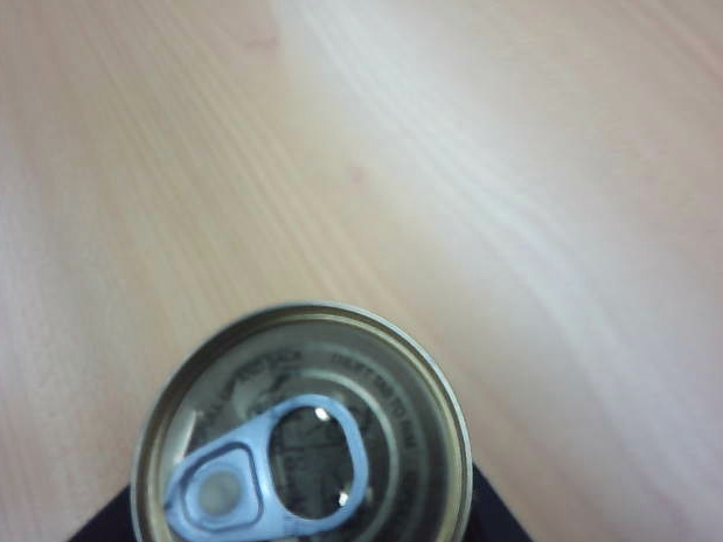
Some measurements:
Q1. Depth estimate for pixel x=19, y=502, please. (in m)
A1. 0.169 m

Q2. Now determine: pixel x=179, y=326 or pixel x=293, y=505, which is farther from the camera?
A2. Pixel x=179, y=326

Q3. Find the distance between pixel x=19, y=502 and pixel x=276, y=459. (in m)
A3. 0.128 m

